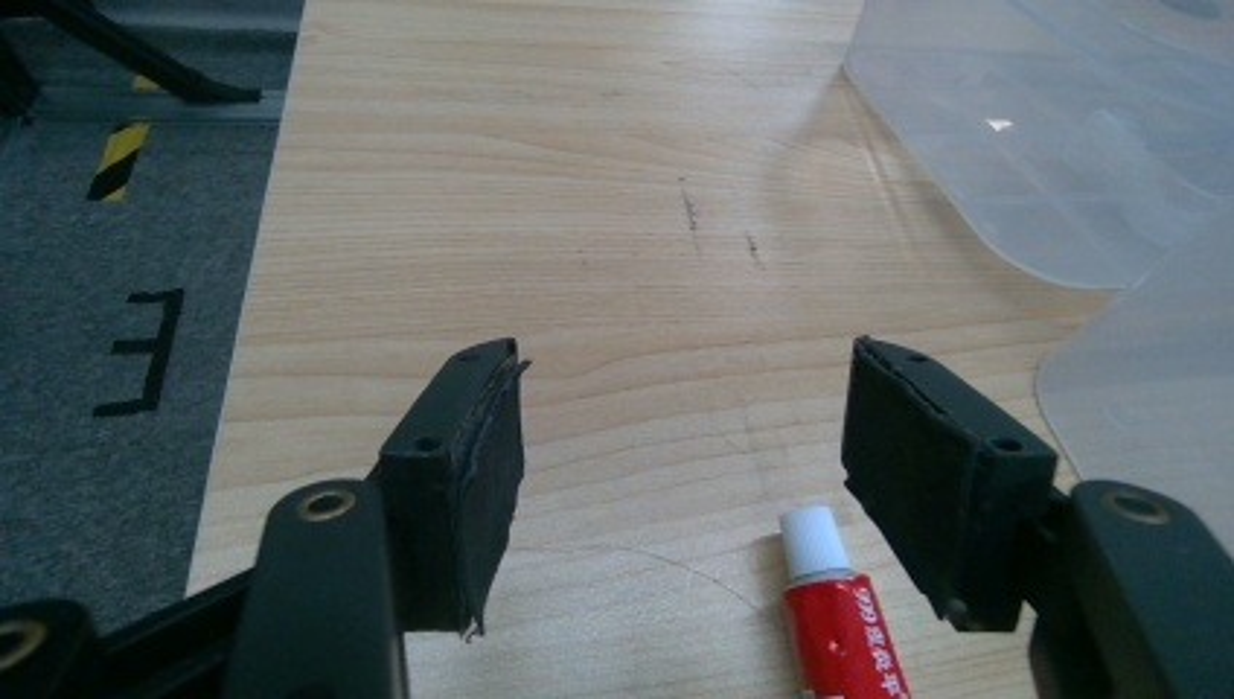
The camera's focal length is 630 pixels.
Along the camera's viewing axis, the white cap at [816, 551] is 15 cm out.
